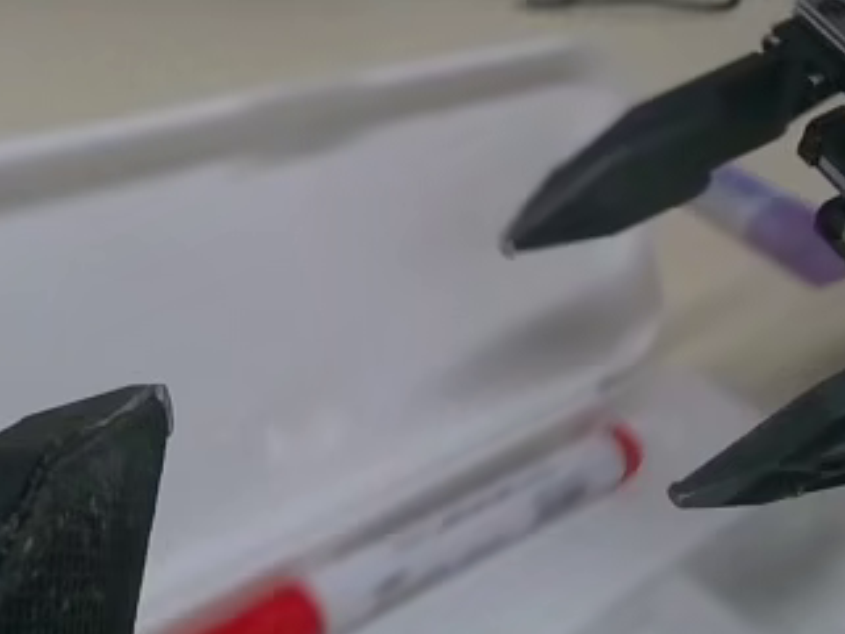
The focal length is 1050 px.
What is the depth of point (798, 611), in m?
0.24
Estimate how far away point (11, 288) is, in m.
0.18
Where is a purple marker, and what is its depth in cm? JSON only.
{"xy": [748, 206], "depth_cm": 39.1}
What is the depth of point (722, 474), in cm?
20.7
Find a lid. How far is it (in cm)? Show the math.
Pixel: (280, 256)
Edge pixels: (184, 112), (273, 560)
Apparent span = √((273 − 184)² + (560 − 112)²) = 457 px
Physical span ≈ 9.1 cm
Depth = focal length × physical span ÷ apparent span = 1050 × 9.1 ÷ 457 = 20.9 cm
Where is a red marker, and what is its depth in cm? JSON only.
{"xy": [317, 606], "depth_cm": 21.3}
